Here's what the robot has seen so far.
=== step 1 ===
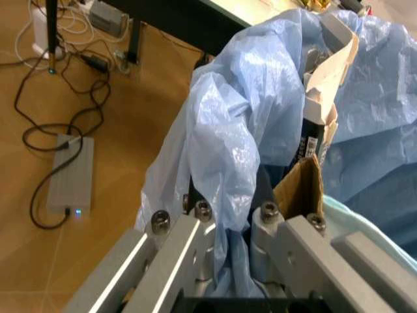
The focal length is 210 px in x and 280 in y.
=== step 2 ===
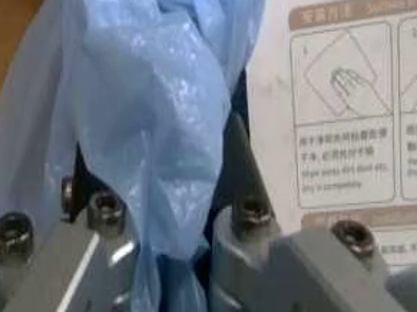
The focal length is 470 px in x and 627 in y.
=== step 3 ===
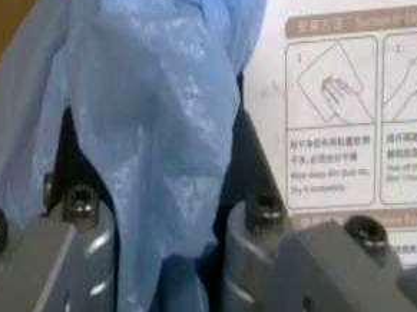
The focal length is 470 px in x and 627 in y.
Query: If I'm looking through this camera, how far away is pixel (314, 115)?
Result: I'd say 0.12 metres.
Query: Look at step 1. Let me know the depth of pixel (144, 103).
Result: The camera is 1.21 metres from pixel (144, 103).
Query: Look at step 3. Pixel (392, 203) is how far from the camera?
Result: I'd say 0.12 metres.
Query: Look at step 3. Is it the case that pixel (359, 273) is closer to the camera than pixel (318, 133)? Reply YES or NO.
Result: YES
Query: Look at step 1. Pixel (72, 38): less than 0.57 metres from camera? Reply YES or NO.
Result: NO
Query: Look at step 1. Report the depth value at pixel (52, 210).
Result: Somewhere near 0.75 metres.
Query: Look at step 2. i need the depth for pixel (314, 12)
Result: Somewhere near 0.11 metres.
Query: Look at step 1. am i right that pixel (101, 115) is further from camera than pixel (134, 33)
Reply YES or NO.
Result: NO
